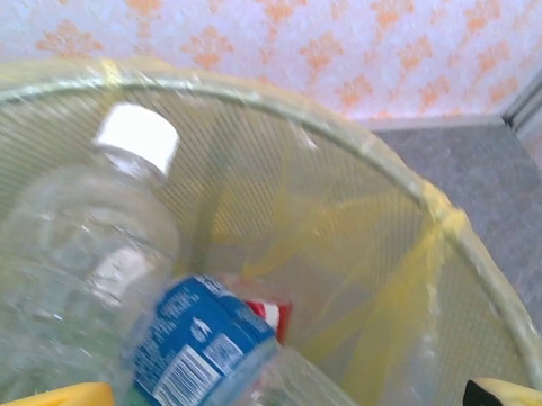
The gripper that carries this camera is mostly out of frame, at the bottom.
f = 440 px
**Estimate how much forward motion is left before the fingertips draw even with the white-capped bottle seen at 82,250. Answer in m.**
0.064 meters forward.

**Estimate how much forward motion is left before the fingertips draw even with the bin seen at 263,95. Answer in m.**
0.132 meters forward.

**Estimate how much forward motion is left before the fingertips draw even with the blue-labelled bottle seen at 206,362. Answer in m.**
0.070 meters forward.

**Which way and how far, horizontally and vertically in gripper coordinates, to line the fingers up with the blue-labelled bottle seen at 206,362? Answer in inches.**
The gripper should go 1.3 inches to the left and 2.0 inches down.

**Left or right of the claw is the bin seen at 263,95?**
left

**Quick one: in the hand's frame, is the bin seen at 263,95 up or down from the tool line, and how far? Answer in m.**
For the arm to point straight at the bin seen at 263,95, its up/down shift in the gripper's frame is 0.045 meters up.

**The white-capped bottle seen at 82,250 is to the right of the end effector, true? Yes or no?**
No

